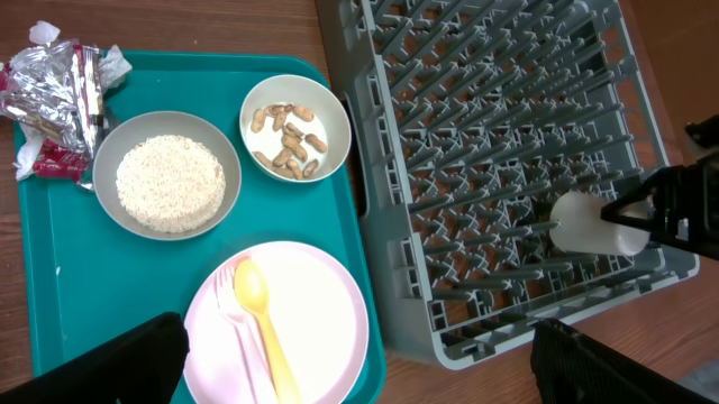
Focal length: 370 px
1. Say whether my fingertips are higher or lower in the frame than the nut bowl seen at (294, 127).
lower
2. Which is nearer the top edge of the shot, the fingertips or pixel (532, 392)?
the fingertips
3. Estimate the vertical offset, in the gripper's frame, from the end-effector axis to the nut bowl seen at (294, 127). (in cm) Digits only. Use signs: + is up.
-3.5
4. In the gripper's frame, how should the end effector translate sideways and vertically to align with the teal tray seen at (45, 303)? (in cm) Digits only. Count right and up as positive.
-26.4, -13.7
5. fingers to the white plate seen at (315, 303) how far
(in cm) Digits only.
31.0
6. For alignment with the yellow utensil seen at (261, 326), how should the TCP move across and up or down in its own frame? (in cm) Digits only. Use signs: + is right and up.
-10.0, -20.0
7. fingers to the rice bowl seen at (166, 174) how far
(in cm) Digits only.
32.8
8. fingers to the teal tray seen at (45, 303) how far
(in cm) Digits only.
34.0
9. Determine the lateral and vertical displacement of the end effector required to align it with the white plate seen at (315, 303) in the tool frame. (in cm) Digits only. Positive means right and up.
-4.9, -19.8
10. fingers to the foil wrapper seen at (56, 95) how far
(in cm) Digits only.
33.9
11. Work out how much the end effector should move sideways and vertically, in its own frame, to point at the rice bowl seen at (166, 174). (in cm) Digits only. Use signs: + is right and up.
-19.0, -5.9
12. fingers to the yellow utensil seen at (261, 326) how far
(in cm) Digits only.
30.2
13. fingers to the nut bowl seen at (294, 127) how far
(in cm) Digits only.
35.7
